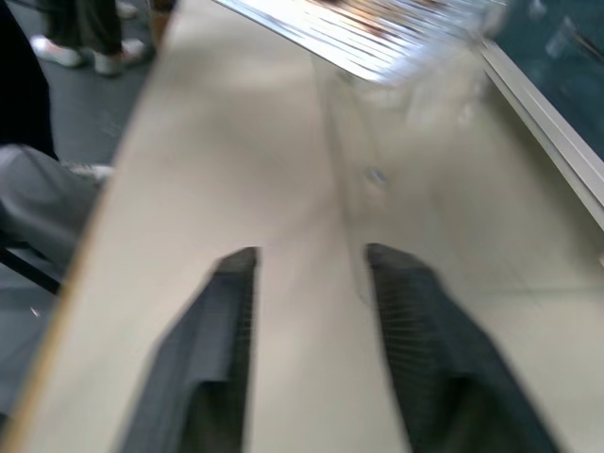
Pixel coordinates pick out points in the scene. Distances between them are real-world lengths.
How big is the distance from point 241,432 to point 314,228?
0.495 ft

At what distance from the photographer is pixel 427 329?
0.065m

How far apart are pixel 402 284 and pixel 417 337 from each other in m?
0.012

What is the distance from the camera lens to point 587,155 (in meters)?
0.214

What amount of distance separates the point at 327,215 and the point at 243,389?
0.162m

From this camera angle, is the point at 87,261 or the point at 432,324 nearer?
the point at 432,324

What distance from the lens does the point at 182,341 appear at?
2.53 inches

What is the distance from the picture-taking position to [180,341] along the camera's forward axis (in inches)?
2.53

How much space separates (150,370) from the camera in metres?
0.063

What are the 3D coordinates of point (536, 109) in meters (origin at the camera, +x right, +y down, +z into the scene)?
(0.161, -0.078, 0.248)

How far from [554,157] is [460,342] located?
225 mm

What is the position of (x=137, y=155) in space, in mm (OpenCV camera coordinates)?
(-107, -47, 249)

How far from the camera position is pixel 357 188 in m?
0.242

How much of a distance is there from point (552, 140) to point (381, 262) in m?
0.216

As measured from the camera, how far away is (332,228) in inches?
8.55

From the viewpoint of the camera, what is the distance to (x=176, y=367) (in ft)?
0.199

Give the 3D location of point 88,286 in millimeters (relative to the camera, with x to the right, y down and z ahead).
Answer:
(-104, 30, 184)

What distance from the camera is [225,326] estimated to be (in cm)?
6.6

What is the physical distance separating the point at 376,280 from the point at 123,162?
0.685 ft
